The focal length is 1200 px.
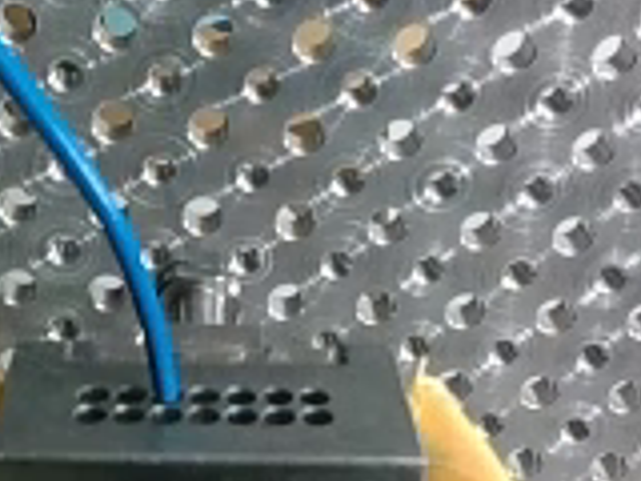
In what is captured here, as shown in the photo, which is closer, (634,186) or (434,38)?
(434,38)

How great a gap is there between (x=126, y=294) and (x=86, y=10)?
0.214ft

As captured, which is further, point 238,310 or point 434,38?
point 238,310

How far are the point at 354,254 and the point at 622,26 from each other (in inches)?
2.81

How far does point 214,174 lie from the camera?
0.834 feet

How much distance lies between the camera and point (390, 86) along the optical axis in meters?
0.25

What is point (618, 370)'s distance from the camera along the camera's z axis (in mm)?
286

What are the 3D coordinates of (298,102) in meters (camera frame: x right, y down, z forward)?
(-0.005, -0.028, 0.249)

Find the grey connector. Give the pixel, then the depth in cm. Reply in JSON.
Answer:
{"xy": [206, 446], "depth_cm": 11.1}

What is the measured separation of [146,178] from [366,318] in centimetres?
6.0

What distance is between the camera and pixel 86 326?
0.879 ft

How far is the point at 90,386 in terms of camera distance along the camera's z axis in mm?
118

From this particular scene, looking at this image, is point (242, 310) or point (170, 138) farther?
point (242, 310)

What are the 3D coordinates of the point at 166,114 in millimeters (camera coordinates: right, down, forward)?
(-32, -26, 247)

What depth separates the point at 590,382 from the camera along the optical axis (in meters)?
0.29

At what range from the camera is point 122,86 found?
0.24 meters

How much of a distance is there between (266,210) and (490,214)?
4.8cm

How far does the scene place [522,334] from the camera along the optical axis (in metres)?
0.28
